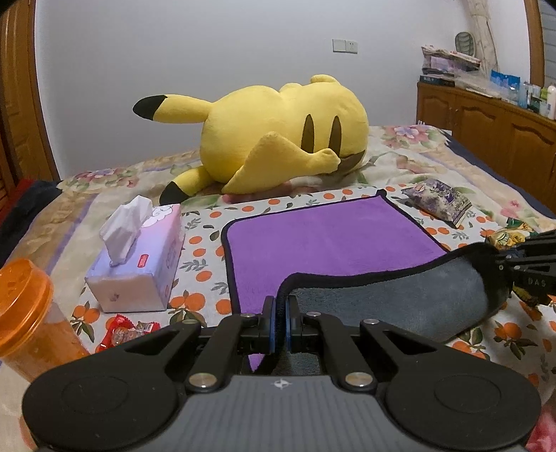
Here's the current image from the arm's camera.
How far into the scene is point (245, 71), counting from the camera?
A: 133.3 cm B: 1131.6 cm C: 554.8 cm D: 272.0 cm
A: 133.3 cm
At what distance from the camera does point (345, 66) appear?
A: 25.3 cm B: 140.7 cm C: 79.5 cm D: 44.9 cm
B: 140.7 cm
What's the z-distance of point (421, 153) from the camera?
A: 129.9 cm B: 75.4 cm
B: 75.4 cm
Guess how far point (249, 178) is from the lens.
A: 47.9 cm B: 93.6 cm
A: 47.9 cm
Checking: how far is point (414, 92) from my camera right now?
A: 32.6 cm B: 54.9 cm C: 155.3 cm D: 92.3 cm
C: 155.3 cm
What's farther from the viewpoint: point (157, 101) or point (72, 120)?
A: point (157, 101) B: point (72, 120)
B: point (72, 120)
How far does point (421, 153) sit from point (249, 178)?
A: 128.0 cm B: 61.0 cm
B: 61.0 cm
